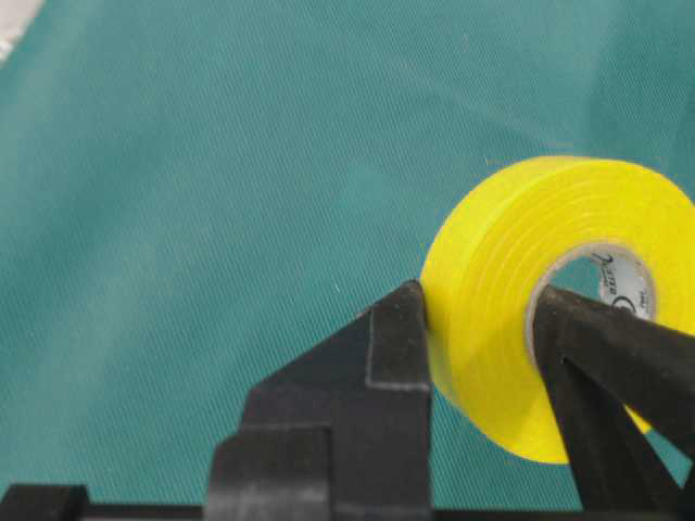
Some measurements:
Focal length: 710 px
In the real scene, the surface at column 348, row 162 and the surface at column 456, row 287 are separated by 4.2 inches, point to point.
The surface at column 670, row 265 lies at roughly 6.2 inches from the camera.
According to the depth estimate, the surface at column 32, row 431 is 8.1 inches from the camera.
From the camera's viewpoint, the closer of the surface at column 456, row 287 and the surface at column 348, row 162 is the surface at column 456, row 287.
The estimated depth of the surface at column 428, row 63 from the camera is 10.1 inches.
